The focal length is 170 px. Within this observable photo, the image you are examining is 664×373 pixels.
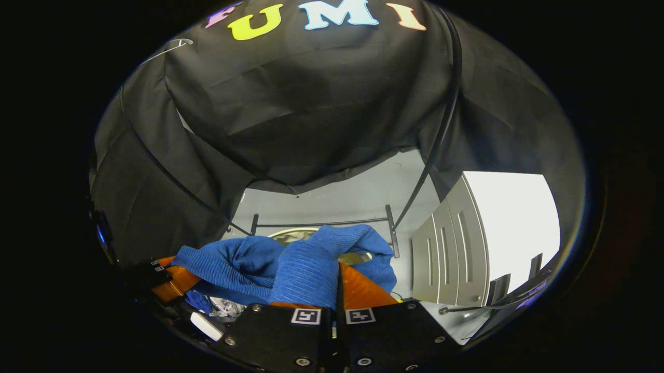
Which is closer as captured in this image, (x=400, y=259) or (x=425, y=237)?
(x=425, y=237)

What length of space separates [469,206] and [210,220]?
1.282m

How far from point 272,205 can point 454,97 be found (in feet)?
3.549

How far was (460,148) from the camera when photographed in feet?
2.766

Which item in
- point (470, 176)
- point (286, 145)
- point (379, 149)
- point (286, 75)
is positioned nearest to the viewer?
point (470, 176)

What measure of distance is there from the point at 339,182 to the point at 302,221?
36.7cm

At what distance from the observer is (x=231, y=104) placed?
0.659 m

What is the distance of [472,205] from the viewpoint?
0.292 meters

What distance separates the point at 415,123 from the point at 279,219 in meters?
1.144

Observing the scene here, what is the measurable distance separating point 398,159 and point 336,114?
61.2 centimetres

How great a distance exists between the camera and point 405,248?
2.559ft

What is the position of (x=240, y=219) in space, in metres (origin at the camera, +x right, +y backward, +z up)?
(-0.622, -0.990, -0.221)

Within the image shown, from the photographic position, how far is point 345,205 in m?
0.974

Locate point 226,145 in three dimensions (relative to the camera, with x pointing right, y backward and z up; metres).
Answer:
(-0.655, -0.843, 0.317)

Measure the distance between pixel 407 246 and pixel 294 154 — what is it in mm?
868

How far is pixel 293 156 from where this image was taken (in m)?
0.953

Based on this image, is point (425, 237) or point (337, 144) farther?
point (337, 144)

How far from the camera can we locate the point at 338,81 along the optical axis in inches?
24.98

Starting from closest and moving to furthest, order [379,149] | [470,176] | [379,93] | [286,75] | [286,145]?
[470,176]
[286,75]
[379,93]
[286,145]
[379,149]

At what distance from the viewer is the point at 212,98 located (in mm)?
588

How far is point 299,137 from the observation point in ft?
2.820

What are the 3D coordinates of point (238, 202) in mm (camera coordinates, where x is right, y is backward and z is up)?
(-681, -1067, -96)

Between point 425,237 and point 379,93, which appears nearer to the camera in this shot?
point 425,237
